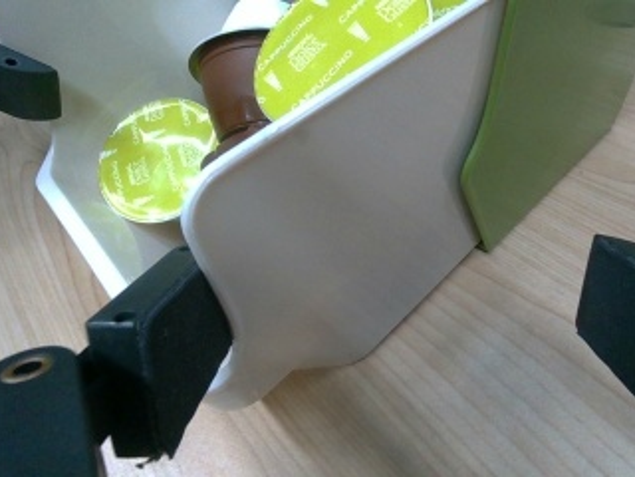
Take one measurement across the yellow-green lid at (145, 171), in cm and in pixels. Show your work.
True span ≈ 5.1 cm
Edges: (122, 216), (183, 100)
Span in pixels = sqrt((183 - 122)^2 + (216 - 100)^2) = 131 px
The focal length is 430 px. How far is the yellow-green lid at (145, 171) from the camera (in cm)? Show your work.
Distance from the camera = focal length * true span / span in pixels = 430 * 5.1 / 131 = 16.7 cm
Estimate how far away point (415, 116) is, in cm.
8.4
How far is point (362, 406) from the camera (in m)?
0.15
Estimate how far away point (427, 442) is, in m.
0.14
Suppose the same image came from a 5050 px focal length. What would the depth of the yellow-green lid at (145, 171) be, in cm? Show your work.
Distance from the camera = focal length * true span / span in pixels = 5050 * 5.1 / 131 = 196.6 cm
